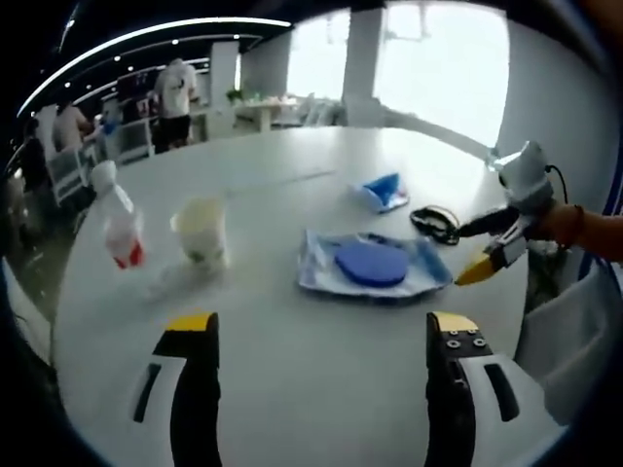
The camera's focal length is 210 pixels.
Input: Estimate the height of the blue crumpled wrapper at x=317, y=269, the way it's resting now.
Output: 2.1 centimeters.
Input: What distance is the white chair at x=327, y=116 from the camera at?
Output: 219.8 centimeters.
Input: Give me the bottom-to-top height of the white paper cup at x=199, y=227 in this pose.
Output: 7.6 centimeters.
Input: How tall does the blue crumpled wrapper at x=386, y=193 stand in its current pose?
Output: 4.2 centimeters.
